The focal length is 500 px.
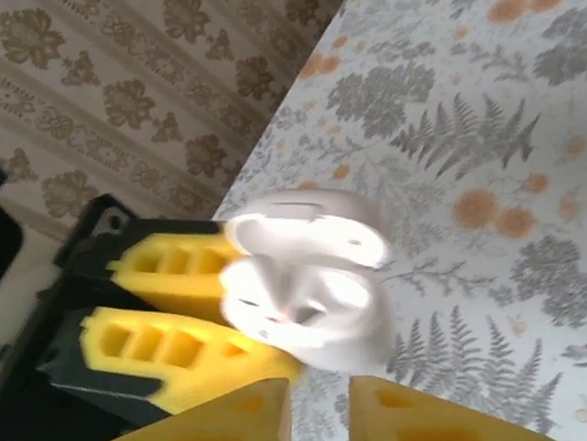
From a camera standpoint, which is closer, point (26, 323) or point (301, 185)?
point (26, 323)

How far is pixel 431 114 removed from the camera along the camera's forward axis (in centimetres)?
53.2

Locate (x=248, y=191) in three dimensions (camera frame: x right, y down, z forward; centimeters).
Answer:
(-6.1, -3.9, 68.2)

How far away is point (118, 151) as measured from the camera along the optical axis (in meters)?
0.680

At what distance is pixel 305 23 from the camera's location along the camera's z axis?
31.23 inches

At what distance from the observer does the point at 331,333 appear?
0.125m

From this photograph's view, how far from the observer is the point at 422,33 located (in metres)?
0.595

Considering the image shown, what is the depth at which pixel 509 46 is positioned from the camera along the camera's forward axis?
502 millimetres

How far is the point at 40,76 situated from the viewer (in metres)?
0.598

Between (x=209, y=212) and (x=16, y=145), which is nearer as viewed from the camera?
(x=16, y=145)

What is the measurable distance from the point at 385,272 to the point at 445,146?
143 millimetres

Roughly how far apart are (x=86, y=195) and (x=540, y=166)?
54.9 cm

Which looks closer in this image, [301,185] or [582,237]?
[582,237]

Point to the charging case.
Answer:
(314, 276)

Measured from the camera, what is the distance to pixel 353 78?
64.1 centimetres

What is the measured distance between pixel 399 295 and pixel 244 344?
347 mm

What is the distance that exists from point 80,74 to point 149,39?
10.1 centimetres

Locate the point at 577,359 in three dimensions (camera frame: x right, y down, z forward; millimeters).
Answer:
(203, 100, 350)
